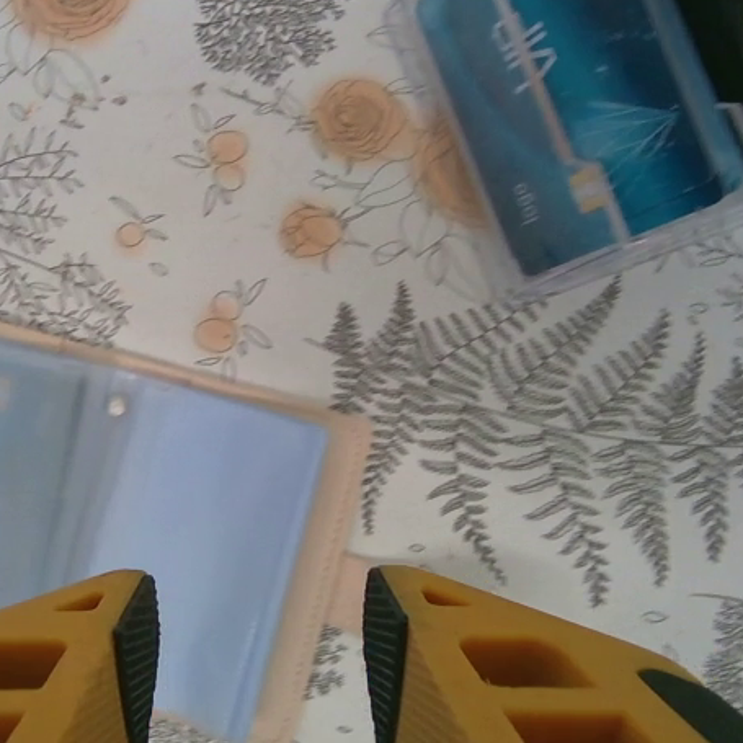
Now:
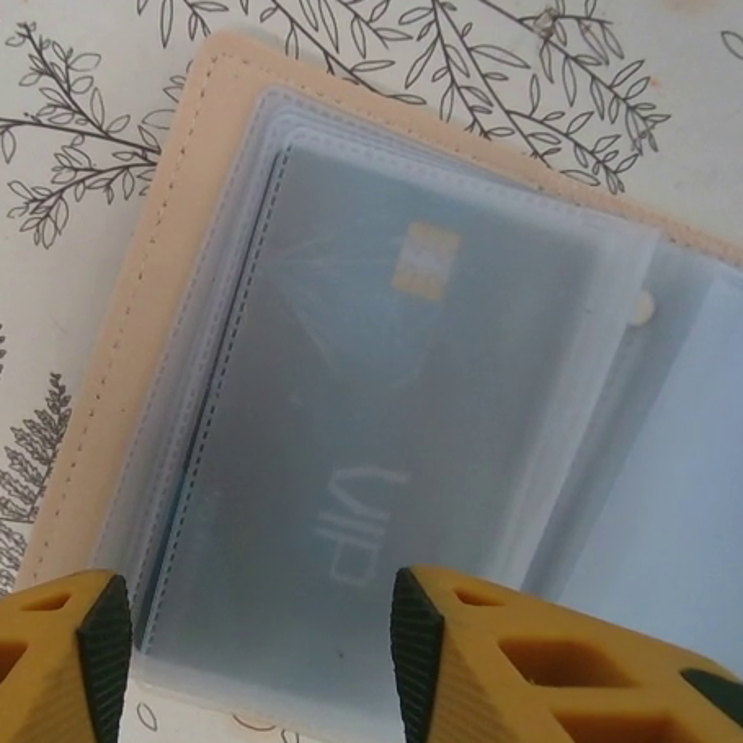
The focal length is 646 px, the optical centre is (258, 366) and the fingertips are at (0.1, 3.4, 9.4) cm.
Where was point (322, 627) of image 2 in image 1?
out of view
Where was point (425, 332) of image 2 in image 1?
out of view
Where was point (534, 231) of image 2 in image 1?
[53, 372]
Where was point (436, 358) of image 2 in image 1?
[7, 440]
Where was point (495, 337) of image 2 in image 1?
[37, 426]
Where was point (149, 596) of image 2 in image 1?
out of view
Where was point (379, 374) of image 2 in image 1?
out of view
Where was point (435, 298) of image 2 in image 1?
[3, 410]
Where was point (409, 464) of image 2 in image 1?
out of view
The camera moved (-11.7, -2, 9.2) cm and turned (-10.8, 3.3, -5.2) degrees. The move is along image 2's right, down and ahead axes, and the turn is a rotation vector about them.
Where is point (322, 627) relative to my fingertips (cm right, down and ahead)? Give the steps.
In image 1: out of view, so can't triangulate
Estimated depth ≈ 11.0 cm
Right of the camera = (x - centre x) * depth / focal length = (322 - 258) * 11.0 / 646 = 1.1 cm
Down from the camera = (y - centre y) * depth / focal length = (627 - 366) * 11.0 / 646 = 4.4 cm
From the fingertips = (right, down, depth) - fingertips = (1.1, 4.4, 11.0) - (0.1, 3.4, 9.4) = (1.0, 1.0, 1.6) cm
Would the fingertips close on that exact spot? maybe
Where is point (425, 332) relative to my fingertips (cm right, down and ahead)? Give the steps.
In image 1: out of view, so can't triangulate
Estimated depth ≈ 10.2 cm
Right of the camera = (x - centre x) * depth / focal length = (425 - 258) * 10.2 / 646 = 2.6 cm
Down from the camera = (y - centre y) * depth / focal length = (332 - 366) * 10.2 / 646 = -0.5 cm
From the fingertips = (right, down, depth) - fingertips = (2.6, -0.5, 10.2) - (0.1, 3.4, 9.4) = (2.5, -3.9, 0.8) cm
Would the fingertips close on that exact spot? no
